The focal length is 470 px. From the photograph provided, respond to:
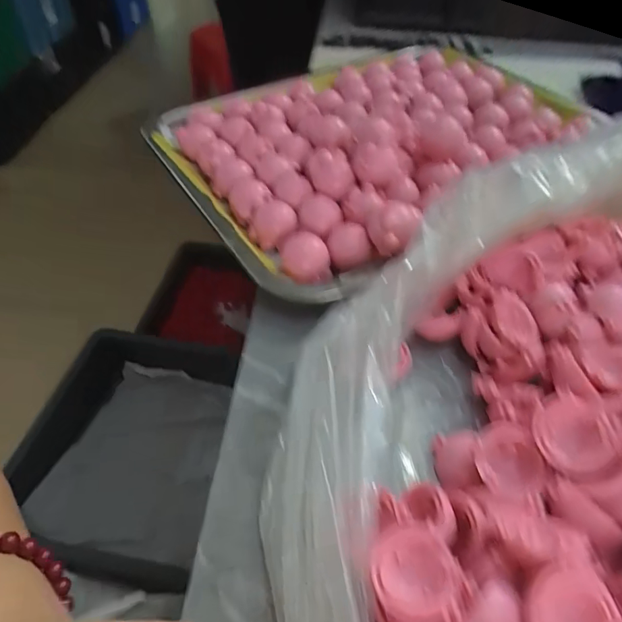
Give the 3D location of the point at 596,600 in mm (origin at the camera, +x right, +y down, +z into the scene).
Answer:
(91, 92, 148)

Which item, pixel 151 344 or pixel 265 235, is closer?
pixel 265 235

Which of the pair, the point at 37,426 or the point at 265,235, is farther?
the point at 37,426

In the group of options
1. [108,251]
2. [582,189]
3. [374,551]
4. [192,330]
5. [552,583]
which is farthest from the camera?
[108,251]

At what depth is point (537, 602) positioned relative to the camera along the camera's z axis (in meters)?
0.148

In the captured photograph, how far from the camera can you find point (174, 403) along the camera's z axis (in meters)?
0.944

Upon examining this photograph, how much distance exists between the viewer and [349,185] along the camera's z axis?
31.2cm

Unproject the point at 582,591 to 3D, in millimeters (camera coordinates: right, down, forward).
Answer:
(86, 89, 148)

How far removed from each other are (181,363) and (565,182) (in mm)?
815

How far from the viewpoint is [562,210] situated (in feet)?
0.864

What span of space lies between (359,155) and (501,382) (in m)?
0.171

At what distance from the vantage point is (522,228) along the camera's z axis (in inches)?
10.45

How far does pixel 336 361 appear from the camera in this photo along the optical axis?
0.230m

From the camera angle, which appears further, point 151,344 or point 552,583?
point 151,344

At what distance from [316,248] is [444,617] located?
0.199m

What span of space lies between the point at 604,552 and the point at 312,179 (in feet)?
0.826

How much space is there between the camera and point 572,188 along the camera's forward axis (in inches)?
9.88

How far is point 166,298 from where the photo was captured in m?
1.264

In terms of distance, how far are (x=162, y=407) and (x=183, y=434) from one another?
0.069 meters

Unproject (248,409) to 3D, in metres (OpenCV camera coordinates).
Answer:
(-0.032, 0.051, 0.240)

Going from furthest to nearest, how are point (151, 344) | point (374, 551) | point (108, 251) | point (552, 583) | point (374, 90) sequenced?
point (108, 251)
point (151, 344)
point (374, 90)
point (374, 551)
point (552, 583)

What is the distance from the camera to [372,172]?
30.9 cm

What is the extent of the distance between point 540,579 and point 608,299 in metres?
0.156
